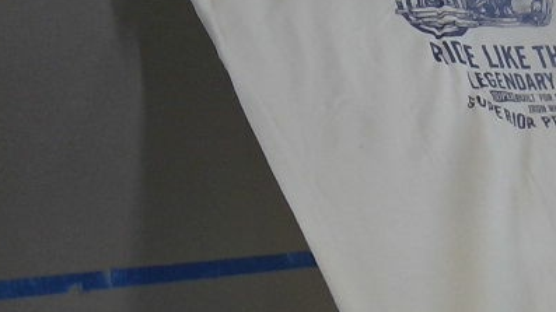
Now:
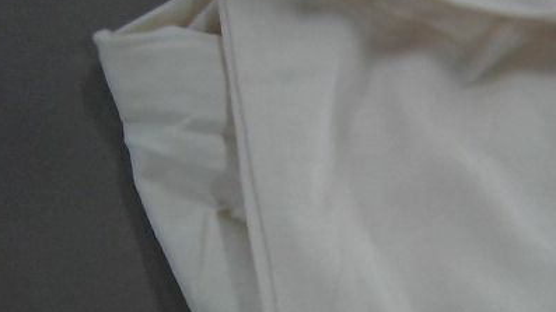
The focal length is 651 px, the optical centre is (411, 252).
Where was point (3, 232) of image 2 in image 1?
out of view
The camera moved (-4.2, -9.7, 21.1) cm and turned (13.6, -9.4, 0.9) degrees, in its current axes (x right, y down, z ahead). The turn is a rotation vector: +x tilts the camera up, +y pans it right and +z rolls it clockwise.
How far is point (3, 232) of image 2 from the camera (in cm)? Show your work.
Same point in image 1: out of view, so can't triangulate
Depth ≈ 17.8 cm
